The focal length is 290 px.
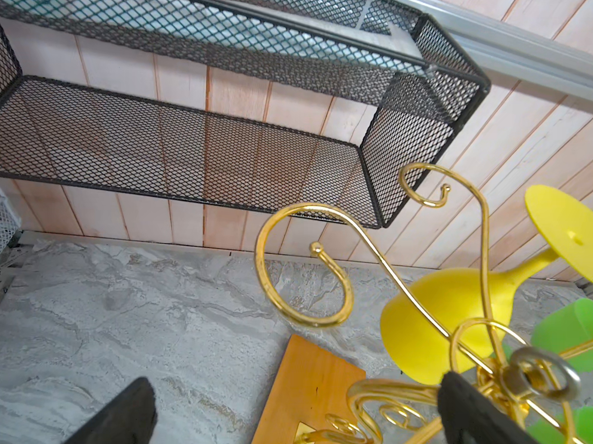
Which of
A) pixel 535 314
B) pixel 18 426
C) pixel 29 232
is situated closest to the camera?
pixel 18 426

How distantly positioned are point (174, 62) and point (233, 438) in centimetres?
39.9

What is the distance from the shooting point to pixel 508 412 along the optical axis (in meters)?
0.115

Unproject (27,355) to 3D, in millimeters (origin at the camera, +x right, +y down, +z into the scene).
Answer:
(-318, 147, 340)

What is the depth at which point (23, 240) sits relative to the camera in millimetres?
416

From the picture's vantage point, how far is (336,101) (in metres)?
0.332

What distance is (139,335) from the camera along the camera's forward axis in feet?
1.253

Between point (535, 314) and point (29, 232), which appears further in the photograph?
point (535, 314)

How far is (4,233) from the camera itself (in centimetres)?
27.9

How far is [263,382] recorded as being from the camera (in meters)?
0.389

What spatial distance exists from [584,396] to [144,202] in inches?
31.39

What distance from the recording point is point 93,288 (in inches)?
15.79

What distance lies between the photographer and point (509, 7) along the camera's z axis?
27.5 cm

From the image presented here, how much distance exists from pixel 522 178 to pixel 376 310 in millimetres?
298

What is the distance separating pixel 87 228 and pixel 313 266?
0.364 m

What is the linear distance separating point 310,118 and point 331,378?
322mm

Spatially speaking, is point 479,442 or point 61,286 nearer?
point 479,442

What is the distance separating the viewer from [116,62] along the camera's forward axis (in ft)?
0.933

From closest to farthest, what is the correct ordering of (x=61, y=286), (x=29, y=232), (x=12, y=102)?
(x=12, y=102) < (x=61, y=286) < (x=29, y=232)

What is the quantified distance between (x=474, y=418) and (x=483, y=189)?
46.3cm

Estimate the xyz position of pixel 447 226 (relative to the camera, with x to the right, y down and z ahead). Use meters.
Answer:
(0.267, 0.008, 0.512)

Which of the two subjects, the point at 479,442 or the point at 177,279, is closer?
the point at 479,442

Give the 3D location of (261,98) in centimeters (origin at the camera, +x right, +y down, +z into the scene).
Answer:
(-3.9, -12.9, 32.3)
